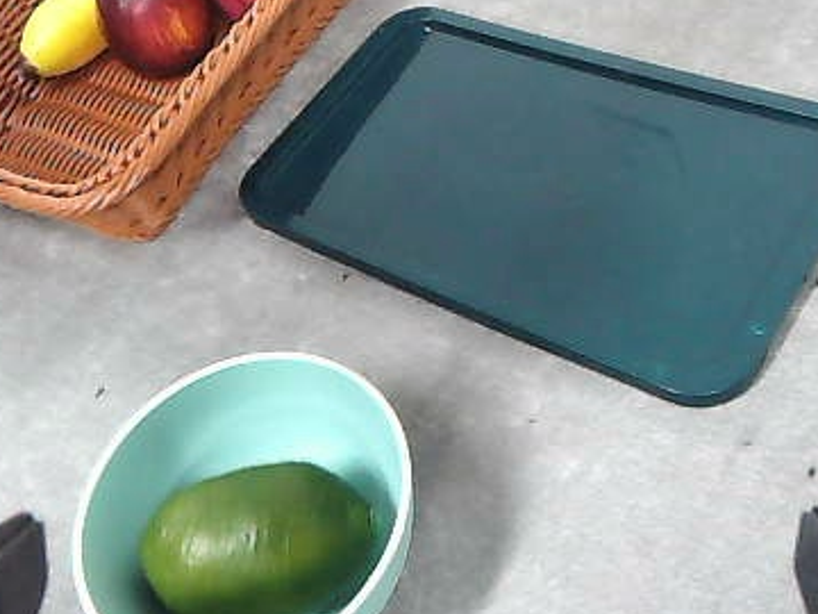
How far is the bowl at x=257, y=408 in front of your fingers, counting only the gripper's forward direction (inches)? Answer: 9.9 in
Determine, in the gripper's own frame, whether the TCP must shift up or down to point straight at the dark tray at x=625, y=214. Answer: down
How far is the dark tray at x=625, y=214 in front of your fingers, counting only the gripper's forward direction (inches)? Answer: 13.0 in
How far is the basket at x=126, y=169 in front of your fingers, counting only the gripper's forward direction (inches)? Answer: 13.6 in
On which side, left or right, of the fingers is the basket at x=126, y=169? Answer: left
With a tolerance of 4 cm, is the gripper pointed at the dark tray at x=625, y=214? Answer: no
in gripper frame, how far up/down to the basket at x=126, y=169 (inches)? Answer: 1.6 in down
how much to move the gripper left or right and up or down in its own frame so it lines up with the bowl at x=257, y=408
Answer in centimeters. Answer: 6.4 cm left; 11.2 cm down
